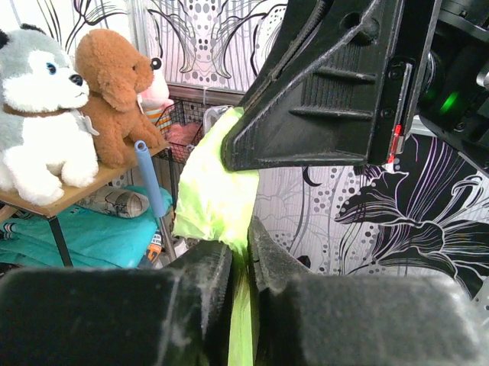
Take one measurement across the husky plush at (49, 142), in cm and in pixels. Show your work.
Physical size ≈ 23.5 cm
Endpoints: (49, 36), (49, 203)
Size in pixels = 203 - 36 = 167 px
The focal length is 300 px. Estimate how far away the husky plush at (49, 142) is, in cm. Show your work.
Depth = focal length · physical size / size in pixels = 300 · 23.5 / 167 = 42.2 cm
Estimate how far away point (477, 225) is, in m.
0.64
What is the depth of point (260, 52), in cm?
67.0
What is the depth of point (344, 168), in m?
0.71
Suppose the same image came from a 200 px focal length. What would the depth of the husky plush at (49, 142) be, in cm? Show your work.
Depth = focal length · physical size / size in pixels = 200 · 23.5 / 167 = 28.1 cm
